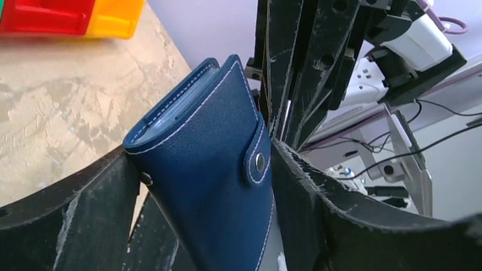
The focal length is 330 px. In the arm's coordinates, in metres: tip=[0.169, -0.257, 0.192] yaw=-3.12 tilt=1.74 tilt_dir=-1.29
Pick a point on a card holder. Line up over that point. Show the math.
Card holder: at (210, 176)
Going straight down, the gripper lands at: (204, 147)
Offset right in the picture ≈ 0.005 m
Offset up in the picture ≈ -0.013 m
Picture right, in the arm's axes = (cos(yaw), sin(yaw)) = (cos(-3.12), sin(-3.12)) = (-1.000, -0.022)
Picture up, in the arm's axes = (-sin(yaw), cos(yaw)) = (0.022, -1.000)
Move = offset right * picture right + offset up * picture up = 0.005 * (-1.000, -0.022) + (-0.013) * (0.022, -1.000) = (-0.005, 0.013) m
New position = tip + move = (0.169, -0.257) + (-0.005, 0.013) = (0.164, -0.244) m
Distance to move = sqrt((-0.005)^2 + 0.013^2) = 0.014 m
Lined up before the move (within 0.02 m)? 0.014 < 0.02, so yes
